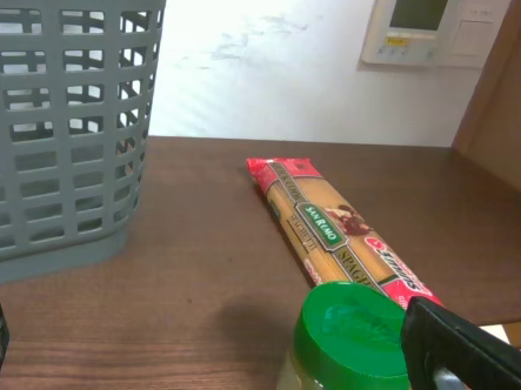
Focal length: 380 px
In the OpenGL convention, where the camera looks down the negative z axis, which object has a z value nearer to zero, the long spaghetti packet at <345, 254> or the green-lidded jar? Answer: the green-lidded jar
If a point cloud filter discards everything nearer than a cutoff distance, which of the long spaghetti packet at <345, 254> or the green-lidded jar could survive while the other is cut? Answer: the long spaghetti packet
From the camera's perspective, if the gripper moves sideways to knock the long spaghetti packet at <345, 254> aside, is the gripper side closest to the long spaghetti packet at <345, 254> its left or right? Answer: right
Which way should the camera pan to push the long spaghetti packet at <345, 254> further from the centre of the view, left or right? Answer: left
